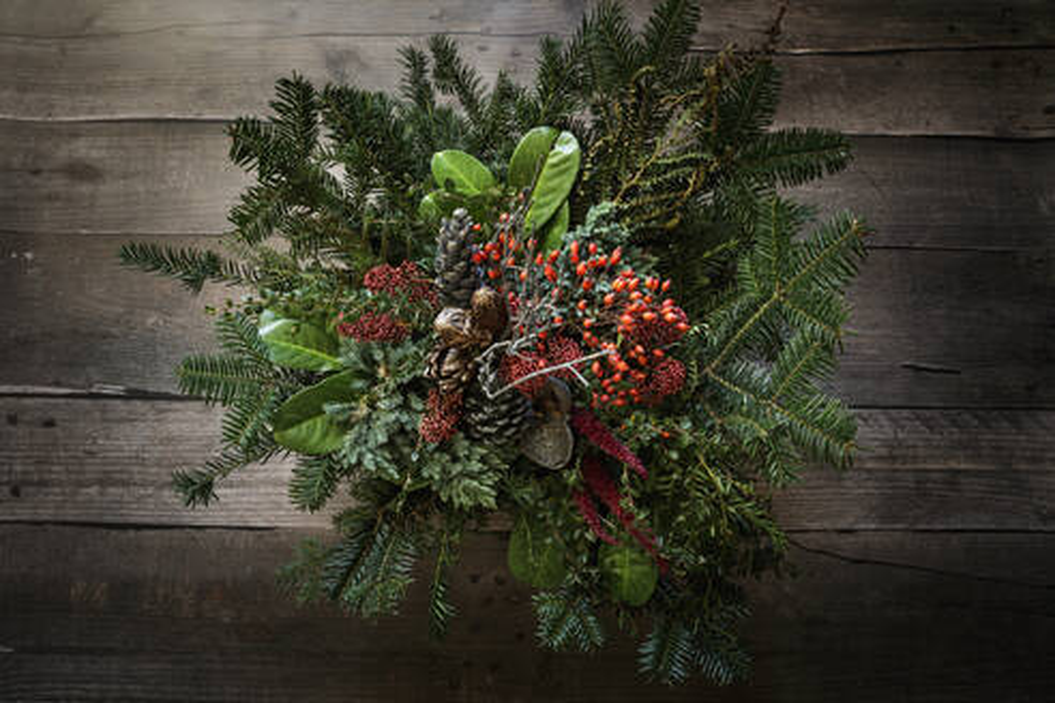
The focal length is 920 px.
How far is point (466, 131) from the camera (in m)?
0.814
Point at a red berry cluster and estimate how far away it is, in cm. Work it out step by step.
Location: (402, 281)
Edges: (365, 275), (434, 290)
Size in the image = sqrt((434 - 365)^2 + (290 - 275)^2) = 71 px
Physical size ≈ 5.3 cm
Distance from the camera = focal length * physical size / size in the image = 920 * 5.3 / 71 = 68.7 cm
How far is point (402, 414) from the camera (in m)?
0.711
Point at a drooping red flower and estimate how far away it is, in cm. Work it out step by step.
Location: (616, 504)
Edges: (584, 457), (665, 571)
Size in the image = sqrt((665 - 584)^2 + (571 - 457)^2) = 140 px
Physical size ≈ 11.2 cm
Distance from the camera = focal length * physical size / size in the image = 920 * 11.2 / 140 = 73.6 cm
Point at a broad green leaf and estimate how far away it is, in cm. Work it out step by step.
Location: (554, 181)
Edges: (530, 230), (573, 136)
Size in the image = sqrt((573 - 530)^2 + (230 - 136)^2) = 103 px
Physical size ≈ 8.4 cm
Distance from the camera = focal length * physical size / size in the image = 920 * 8.4 / 103 = 75.0 cm
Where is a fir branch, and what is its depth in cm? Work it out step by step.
Location: (185, 264)
Edges: (119, 253), (254, 277)
Size in the image = sqrt((254 - 119)^2 + (277 - 253)^2) = 137 px
Physical size ≈ 11.3 cm
Distance from the camera = focal length * physical size / size in the image = 920 * 11.3 / 137 = 75.9 cm
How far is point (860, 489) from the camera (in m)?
1.038
